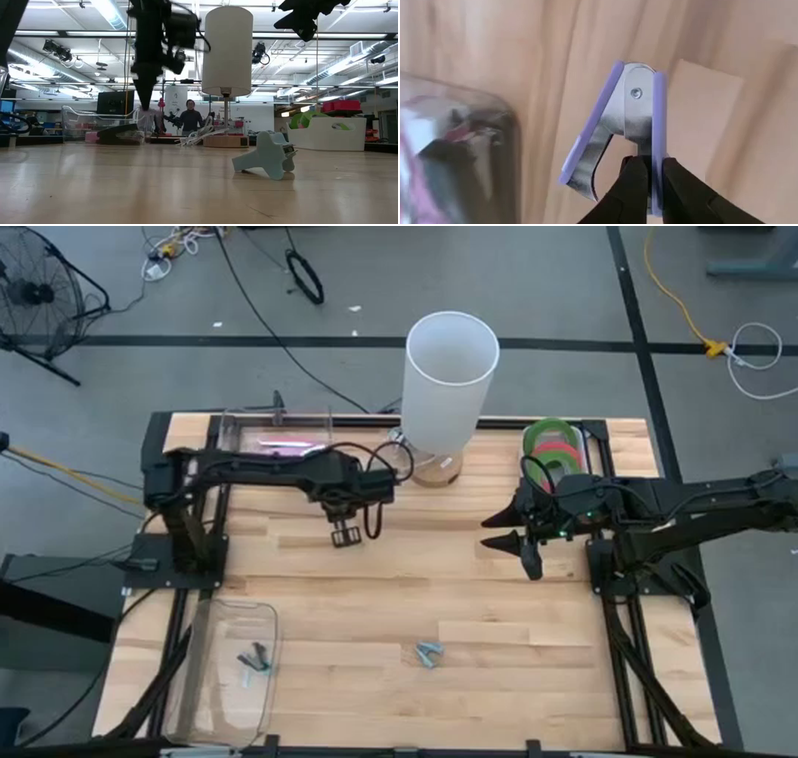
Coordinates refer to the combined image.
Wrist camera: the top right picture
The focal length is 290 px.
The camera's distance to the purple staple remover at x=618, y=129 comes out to 116 mm.
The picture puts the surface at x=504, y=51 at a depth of 223 mm.
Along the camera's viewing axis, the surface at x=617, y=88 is 114 mm out.
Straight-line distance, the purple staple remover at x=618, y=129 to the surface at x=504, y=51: 141 mm.
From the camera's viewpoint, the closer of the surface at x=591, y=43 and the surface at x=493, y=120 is the surface at x=591, y=43.
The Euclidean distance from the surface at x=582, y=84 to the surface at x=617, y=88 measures 97 mm.
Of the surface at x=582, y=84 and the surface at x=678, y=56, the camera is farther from the surface at x=582, y=84.
